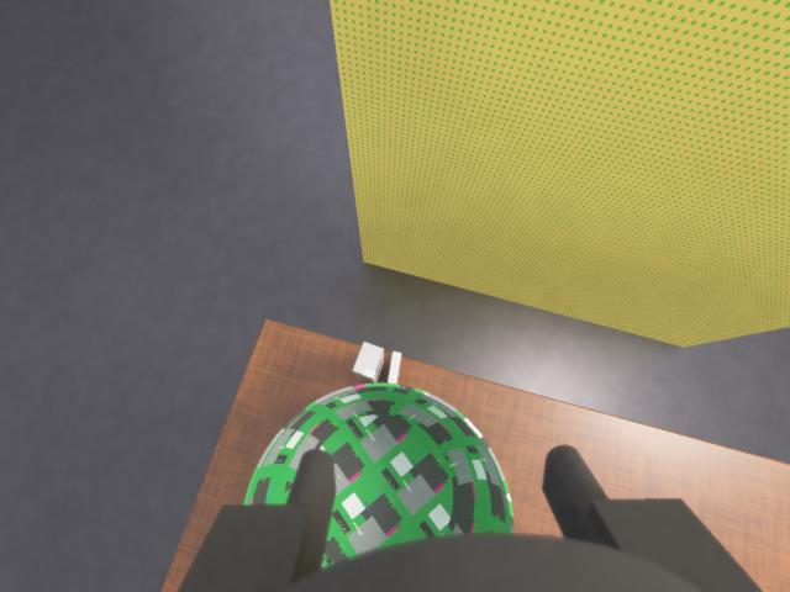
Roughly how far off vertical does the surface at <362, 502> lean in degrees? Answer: 90
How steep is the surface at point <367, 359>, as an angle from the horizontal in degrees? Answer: 0
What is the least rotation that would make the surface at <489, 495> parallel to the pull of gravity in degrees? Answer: 9
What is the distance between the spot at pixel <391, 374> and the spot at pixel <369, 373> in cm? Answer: 6.5
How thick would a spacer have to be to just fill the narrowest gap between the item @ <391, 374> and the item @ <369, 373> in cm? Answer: 0.9
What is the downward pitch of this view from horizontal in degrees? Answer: 73
